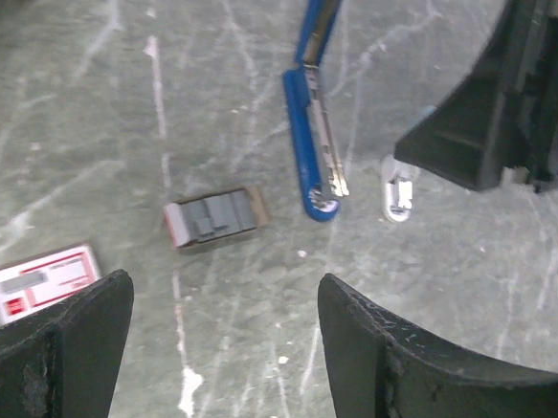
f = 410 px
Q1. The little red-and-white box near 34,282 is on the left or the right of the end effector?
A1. Left.

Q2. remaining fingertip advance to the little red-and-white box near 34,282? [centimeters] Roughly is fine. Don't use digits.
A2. Seven centimetres.

